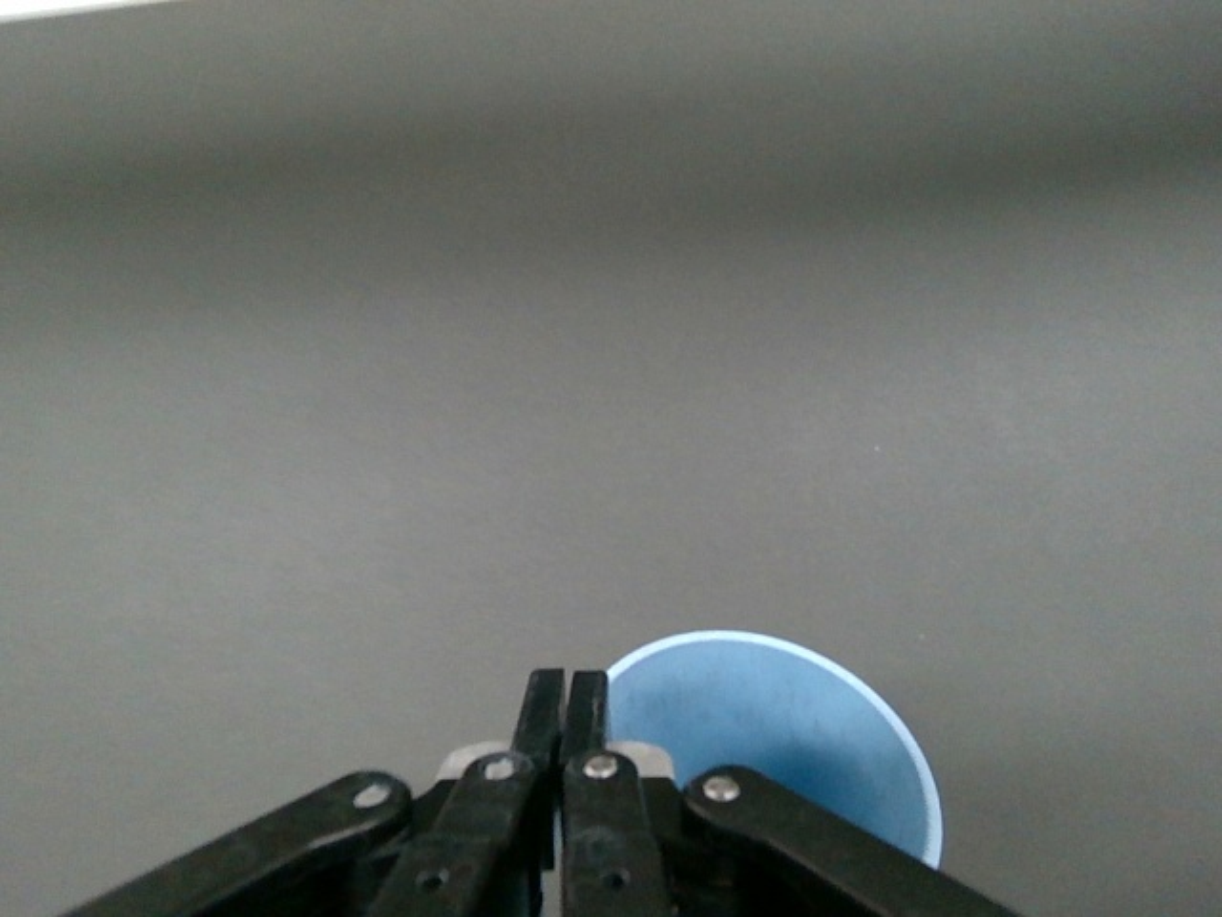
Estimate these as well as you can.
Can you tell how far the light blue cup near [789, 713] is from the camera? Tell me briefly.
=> The light blue cup near [789, 713] is at a depth of 17.1 centimeters.
